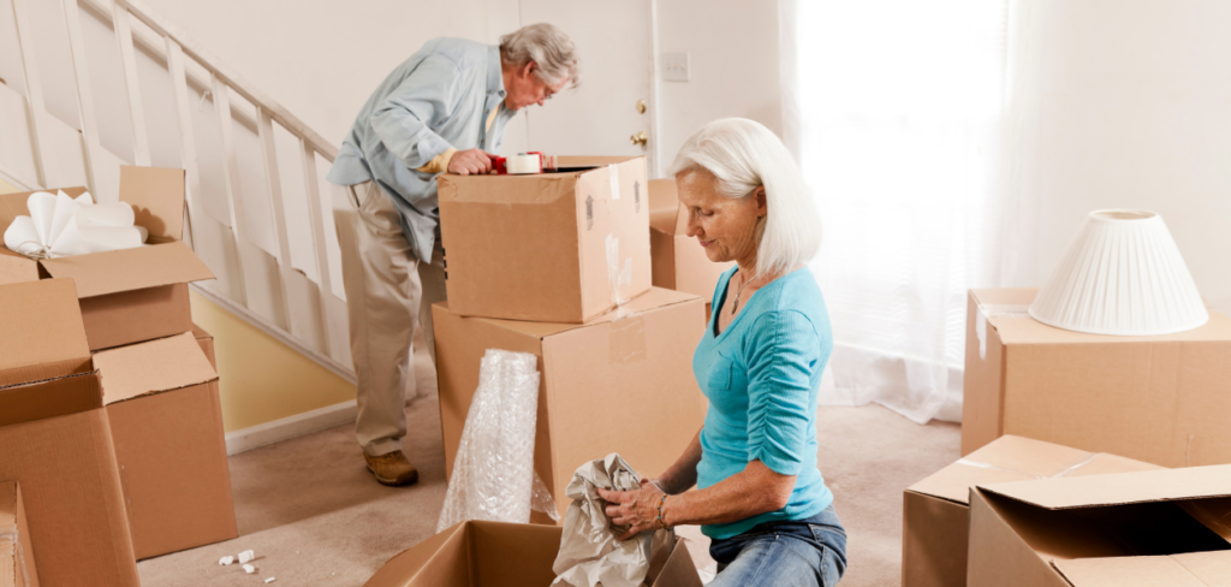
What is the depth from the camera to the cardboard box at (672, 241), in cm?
243.0
